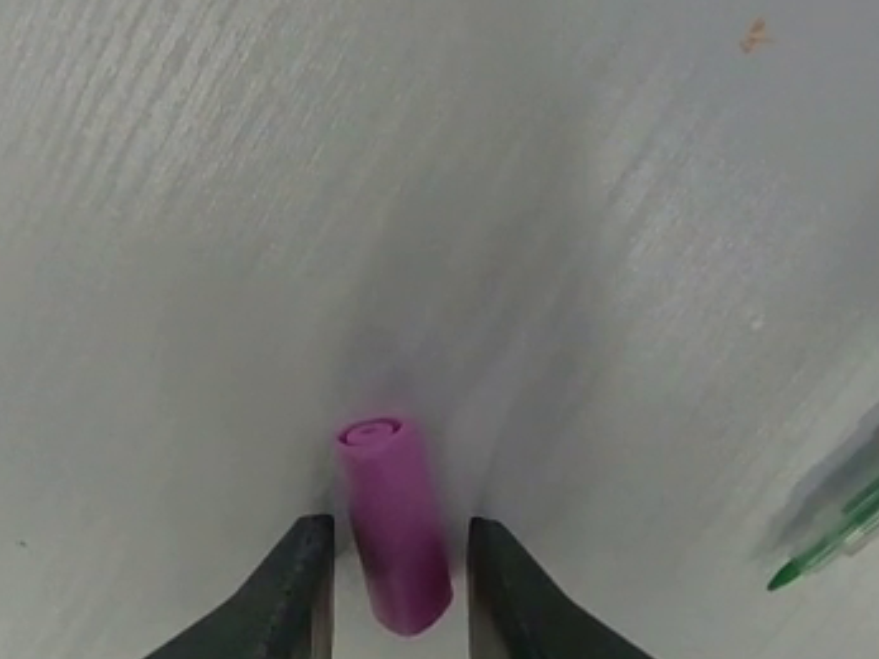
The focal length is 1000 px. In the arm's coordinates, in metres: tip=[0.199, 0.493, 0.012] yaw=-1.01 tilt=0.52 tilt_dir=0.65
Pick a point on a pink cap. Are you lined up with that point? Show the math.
Pink cap: pixel (396, 523)
Going straight down, the gripper lands at: (398, 543)
Offset right in the image ≈ 0.000 m
Offset up in the image ≈ 0.006 m
Image right, in the arm's axes = (cos(yaw), sin(yaw)) = (cos(-1.01), sin(-1.01)) = (0.532, -0.847)
Image up, in the arm's axes = (-sin(yaw), cos(yaw)) = (0.847, 0.532)
Move = offset right × image right + offset up × image up = 0.000 × (0.532, -0.847) + 0.006 × (0.847, 0.532) = (0.005, 0.003) m
New position = tip + move = (0.199, 0.493) + (0.005, 0.003) = (0.204, 0.496) m
Distance to move = √(0.005² + 0.003²) = 0.006 m
Lined up (within 0.02 m)? 0.006 < 0.02, so yes
